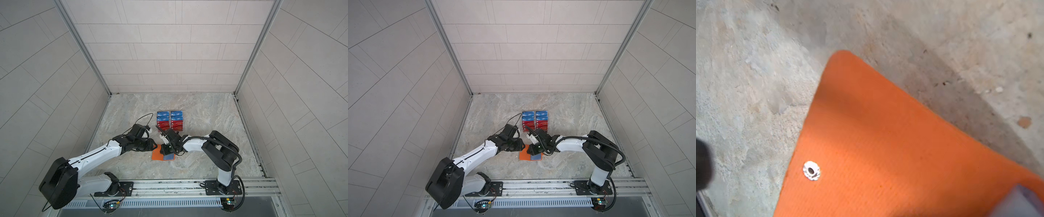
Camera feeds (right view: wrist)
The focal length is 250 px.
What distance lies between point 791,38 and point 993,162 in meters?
0.12

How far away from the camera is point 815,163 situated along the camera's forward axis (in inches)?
4.19

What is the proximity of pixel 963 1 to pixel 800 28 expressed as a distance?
93mm

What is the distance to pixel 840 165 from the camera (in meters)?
0.10

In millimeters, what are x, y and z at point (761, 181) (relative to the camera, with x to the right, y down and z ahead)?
(-74, 48, 184)

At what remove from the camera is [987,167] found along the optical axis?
0.07 m

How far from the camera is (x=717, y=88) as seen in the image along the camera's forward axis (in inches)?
8.66

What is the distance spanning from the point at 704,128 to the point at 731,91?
6.6 centimetres

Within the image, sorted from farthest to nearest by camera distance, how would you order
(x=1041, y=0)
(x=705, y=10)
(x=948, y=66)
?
(x=705, y=10) > (x=948, y=66) > (x=1041, y=0)

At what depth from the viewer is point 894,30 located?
0.334 feet

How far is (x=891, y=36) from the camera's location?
0.337 ft

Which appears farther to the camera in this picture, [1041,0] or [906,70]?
[906,70]

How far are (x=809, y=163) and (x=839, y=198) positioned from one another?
1.8 centimetres

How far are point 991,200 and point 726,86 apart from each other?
206 mm

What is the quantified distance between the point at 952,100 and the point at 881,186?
4.0cm

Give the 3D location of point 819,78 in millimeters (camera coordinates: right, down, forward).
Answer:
(-26, -15, 135)

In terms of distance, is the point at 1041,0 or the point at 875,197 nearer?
the point at 1041,0

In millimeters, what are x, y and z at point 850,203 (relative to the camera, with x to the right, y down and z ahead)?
(-7, 36, 102)

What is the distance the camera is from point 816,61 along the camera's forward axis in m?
0.14

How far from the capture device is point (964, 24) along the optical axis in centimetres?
8.3

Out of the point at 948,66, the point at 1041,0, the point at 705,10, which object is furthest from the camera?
the point at 705,10

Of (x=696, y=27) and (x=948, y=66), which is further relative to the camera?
(x=696, y=27)

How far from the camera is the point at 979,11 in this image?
7.9 centimetres
